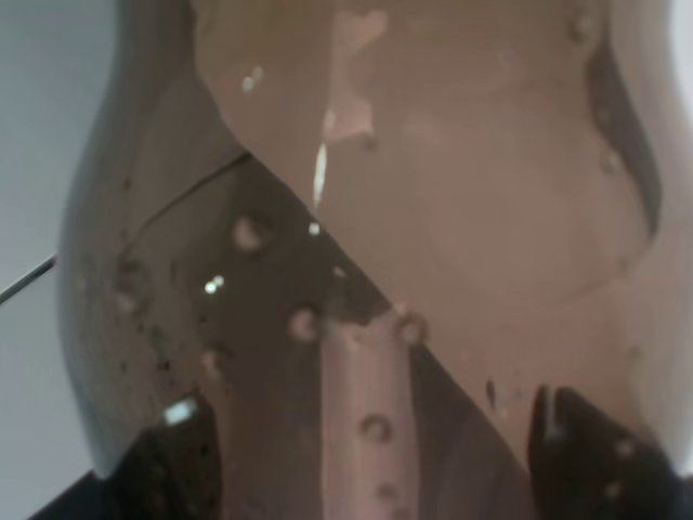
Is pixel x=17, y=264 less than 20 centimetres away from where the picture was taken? No
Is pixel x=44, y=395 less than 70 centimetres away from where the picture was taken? Yes
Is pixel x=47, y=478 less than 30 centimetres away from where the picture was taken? No
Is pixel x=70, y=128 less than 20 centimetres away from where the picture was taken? No
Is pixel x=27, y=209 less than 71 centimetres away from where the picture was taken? Yes
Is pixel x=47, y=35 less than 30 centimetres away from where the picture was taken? No
